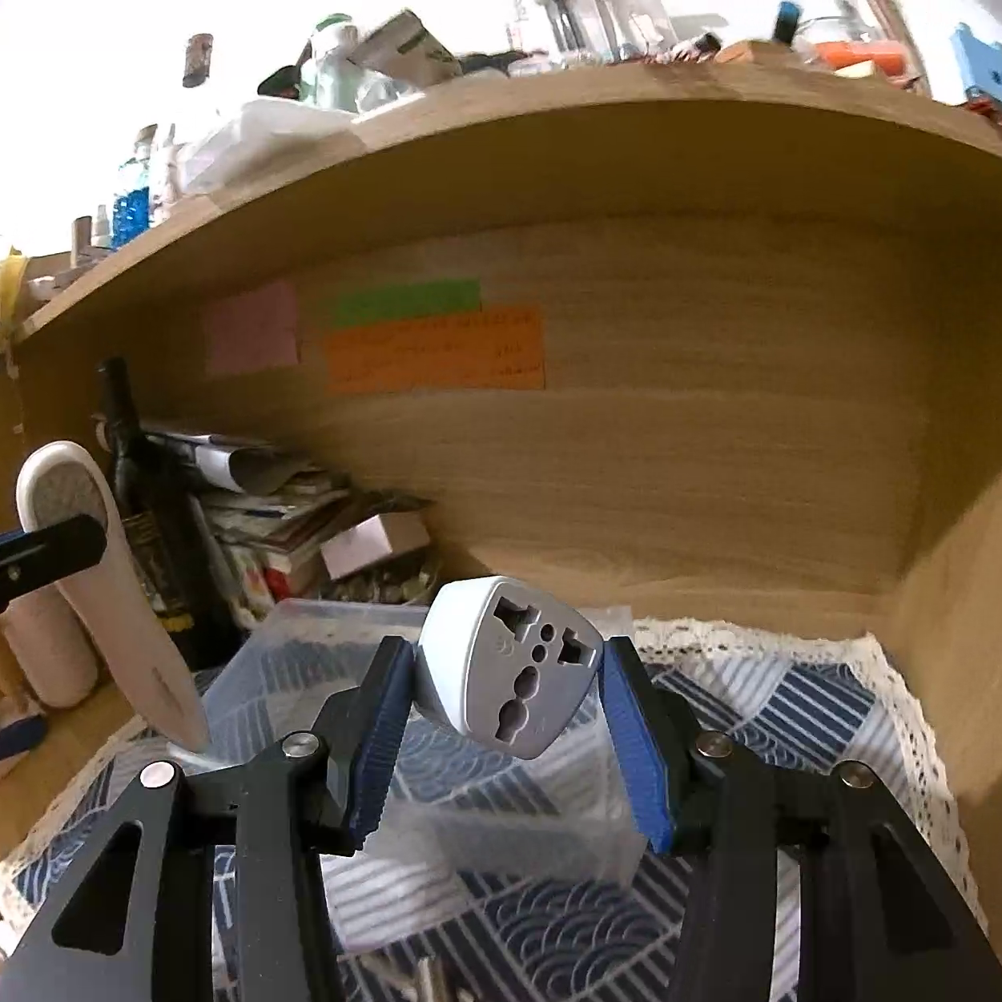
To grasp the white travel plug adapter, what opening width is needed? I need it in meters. Around 0.04 m across.
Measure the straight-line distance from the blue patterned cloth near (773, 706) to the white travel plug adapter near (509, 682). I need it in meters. ~0.29 m
